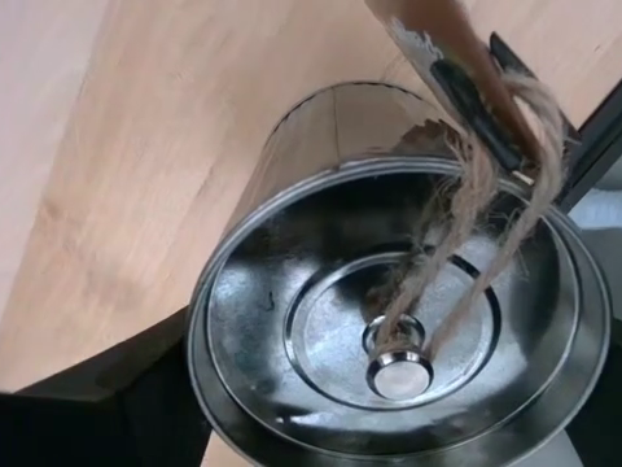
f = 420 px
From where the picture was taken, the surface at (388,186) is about 74 mm away.
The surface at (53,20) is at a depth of 133 mm.
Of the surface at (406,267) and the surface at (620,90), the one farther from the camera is the surface at (620,90).
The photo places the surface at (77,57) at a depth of 138 mm.
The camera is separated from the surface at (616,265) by 1029 mm.
